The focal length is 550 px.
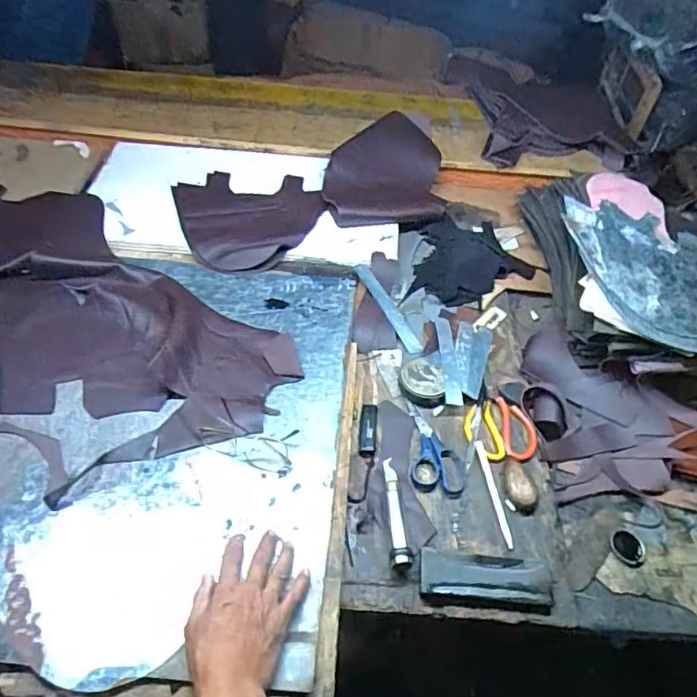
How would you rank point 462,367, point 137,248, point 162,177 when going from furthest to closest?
point 162,177, point 137,248, point 462,367

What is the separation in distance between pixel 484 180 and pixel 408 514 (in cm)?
77.4

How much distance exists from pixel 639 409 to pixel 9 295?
3.247 feet

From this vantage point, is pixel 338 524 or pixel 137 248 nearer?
pixel 338 524

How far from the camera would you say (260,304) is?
0.900 m

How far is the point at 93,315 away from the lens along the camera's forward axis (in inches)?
33.89

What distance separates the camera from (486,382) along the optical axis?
32.74 inches

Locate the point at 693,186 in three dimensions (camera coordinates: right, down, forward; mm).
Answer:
(838, -394, 1333)

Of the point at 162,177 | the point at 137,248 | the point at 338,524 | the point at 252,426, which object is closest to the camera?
the point at 338,524

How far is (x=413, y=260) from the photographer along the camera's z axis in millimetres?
1009

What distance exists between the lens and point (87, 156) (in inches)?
45.51

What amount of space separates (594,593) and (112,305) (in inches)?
30.79

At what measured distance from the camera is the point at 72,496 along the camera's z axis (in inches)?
25.38

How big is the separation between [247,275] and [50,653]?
0.596 meters

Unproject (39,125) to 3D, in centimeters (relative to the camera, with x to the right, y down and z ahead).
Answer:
(-64.1, -46.1, 113.7)

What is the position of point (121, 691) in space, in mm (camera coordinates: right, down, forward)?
(-213, 322, 515)

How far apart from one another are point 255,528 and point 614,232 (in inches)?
28.17

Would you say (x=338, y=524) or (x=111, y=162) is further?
(x=111, y=162)

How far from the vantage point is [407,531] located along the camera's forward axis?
67.1 centimetres

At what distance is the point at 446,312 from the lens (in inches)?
37.18

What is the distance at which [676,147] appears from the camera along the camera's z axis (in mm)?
1319

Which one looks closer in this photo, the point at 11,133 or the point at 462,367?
the point at 462,367

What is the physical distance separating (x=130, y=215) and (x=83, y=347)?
0.435 metres
